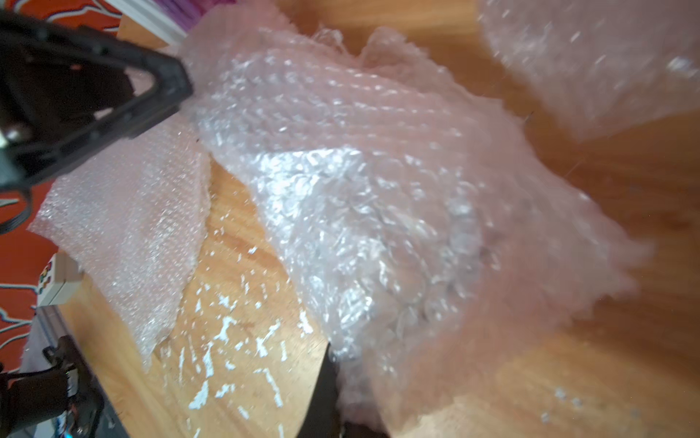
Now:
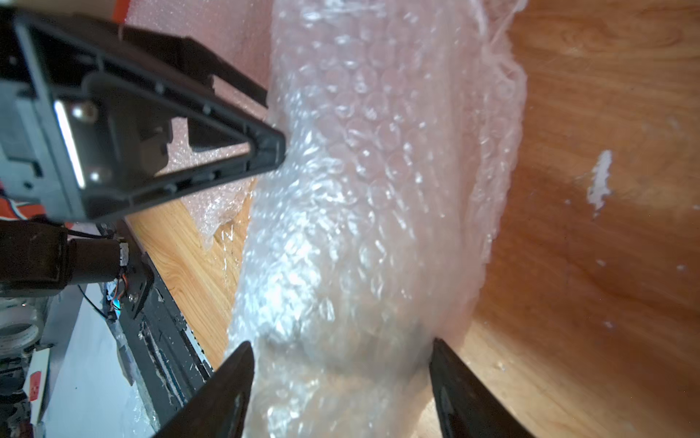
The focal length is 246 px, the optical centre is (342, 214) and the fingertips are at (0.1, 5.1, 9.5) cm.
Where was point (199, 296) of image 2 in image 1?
[145, 417]
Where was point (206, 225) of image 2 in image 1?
[144, 347]
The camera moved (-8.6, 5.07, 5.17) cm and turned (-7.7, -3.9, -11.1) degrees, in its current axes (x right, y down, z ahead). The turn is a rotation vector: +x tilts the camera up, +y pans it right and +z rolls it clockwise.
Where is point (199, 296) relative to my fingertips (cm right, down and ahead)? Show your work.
Match in image 1: (145, 417)
Lens distortion: small
With the camera's turn undone = (145, 417) rotated by (7.7, 3.9, 11.1) degrees = (158, 325)
Parallax in x = 158 − 199 = -41 px
Pixels from centre = 158 − 342 = -184 px
Depth = (focal length × move right − pixels from centre × move ahead) / parallax = (246 × (-8.6) − (-184) × 5.17) / (-41) = (-2115.6 − (-951.28)) / (-41) = -1164.32 / (-41) = 28.4 cm
Right of the camera ≈ -16.5 cm
Down from the camera ≈ 8.9 cm
From the fingertips = (right, down, depth) − fingertips = (-16.5, 8.9, 28.4) − (0.1, 5.1, 9.5) = (-16.6, 3.8, 18.9) cm
Between the fingers? no
